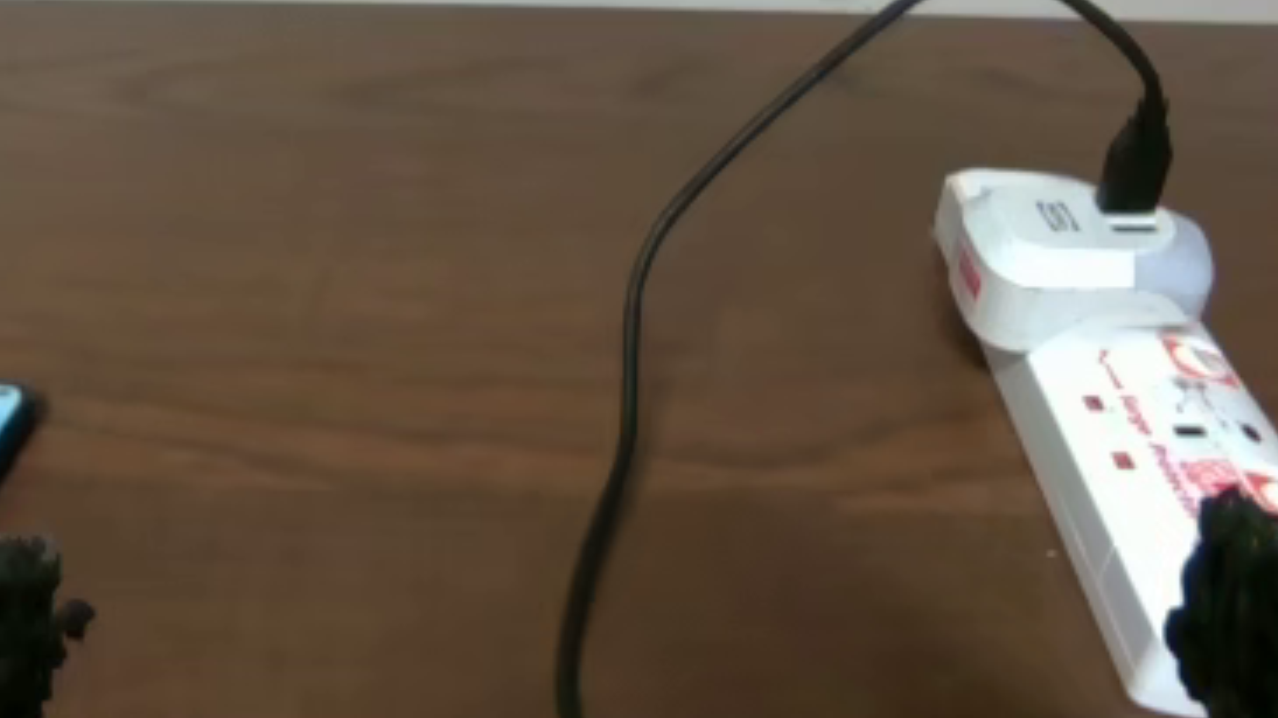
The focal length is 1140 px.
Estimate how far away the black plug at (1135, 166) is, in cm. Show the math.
Physical span ≈ 3.4 cm
Endpoints: (1123, 213), (1154, 98)
Span in pixels = √((1154 − 1123)² + (213 − 98)²) = 119 px
Depth = focal length × physical span ÷ span in pixels = 1140 × 3.4 ÷ 119 = 32.6 cm
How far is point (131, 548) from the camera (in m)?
0.30
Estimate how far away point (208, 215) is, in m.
0.44
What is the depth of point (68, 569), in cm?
29.5
